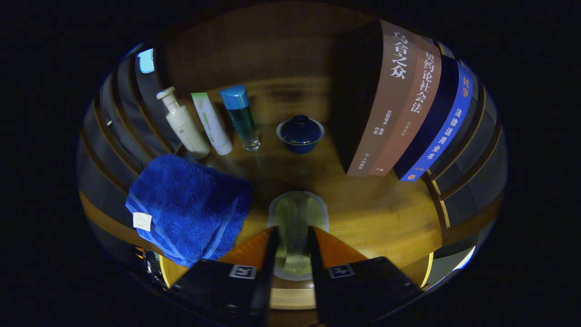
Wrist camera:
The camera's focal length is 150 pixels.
[request] How far off is the spot at pixel 372,235 from whoever took this picture? A rough figure will do.
[reply] Depth: 6 in.
[request] Please tell me the depth of the wooden countertop @ 386,213 as seen from the camera. A rough figure will do.
[reply] Its depth is about 7 in.
[request] Guess how far the spot at pixel 271,93 is from the lens. A rough figure will do.
[reply] It's roughly 10 in from the lens.
[request] Less than 5 in between the lens and the spot at pixel 317,174?
[reply] Nope.
